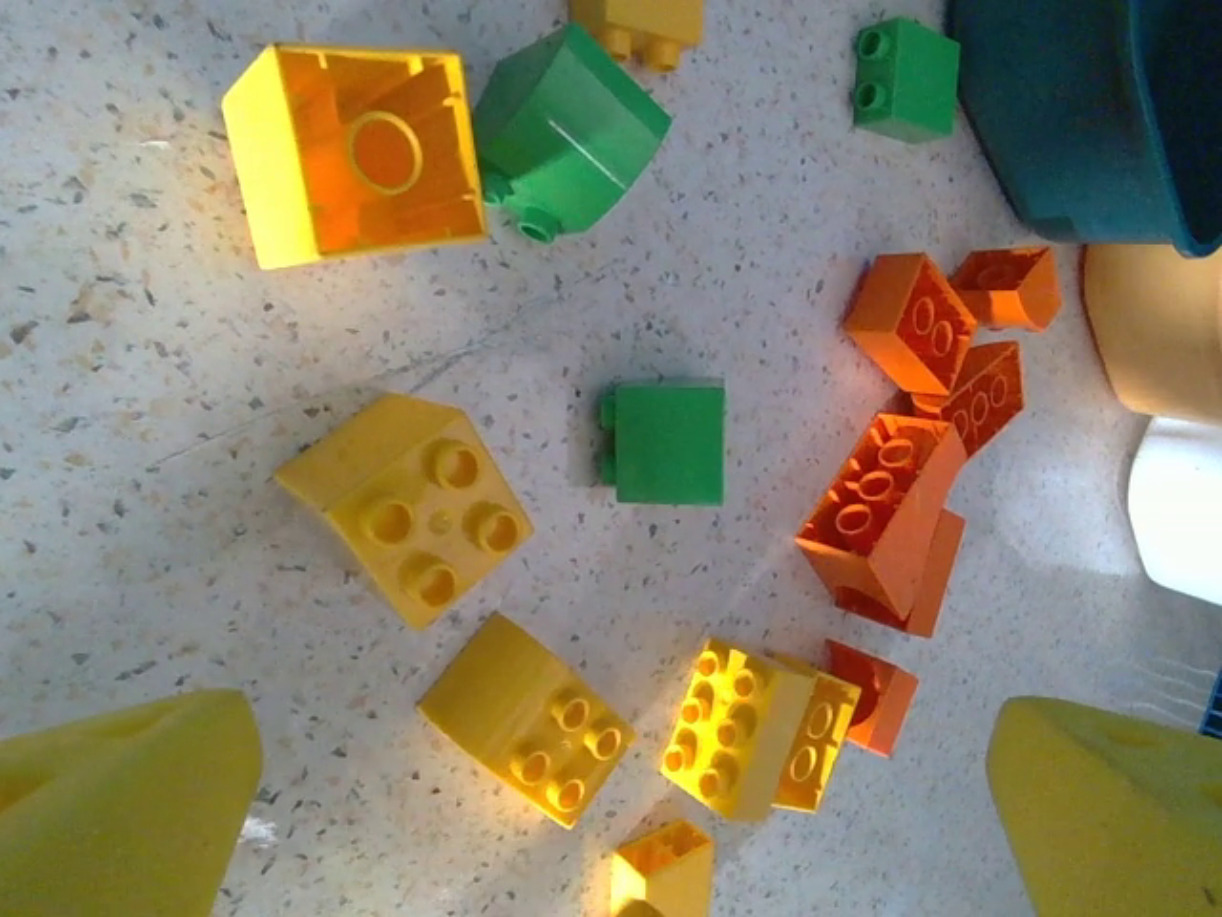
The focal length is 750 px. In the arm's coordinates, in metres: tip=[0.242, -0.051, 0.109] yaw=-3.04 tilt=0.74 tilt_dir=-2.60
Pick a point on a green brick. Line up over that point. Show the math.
Green brick: at (905, 90)
Going straight down, the gripper lands at: (419, 596)
Offset right in the picture ≈ 0.187 m
Offset up in the picture ≈ 0.128 m
Picture right, in the arm's axes = (cos(yaw), sin(yaw)) = (cos(-3.04), sin(-3.04)) = (-0.995, -0.101)
Picture up, in the arm's axes = (-sin(yaw), cos(yaw)) = (0.101, -0.995)
Move = offset right * picture right + offset up * picture up = 0.187 * (-0.995, -0.101) + 0.128 * (0.101, -0.995) = (-0.173, -0.146) m
Target = tip + move = (0.242, -0.051) + (-0.173, -0.146) = (0.069, -0.197) m
Distance to move = sqrt((-0.173)^2 + (-0.146)^2) = 0.226 m
Lined up already (within 0.02 m)? 0.226 >= 0.02, so no
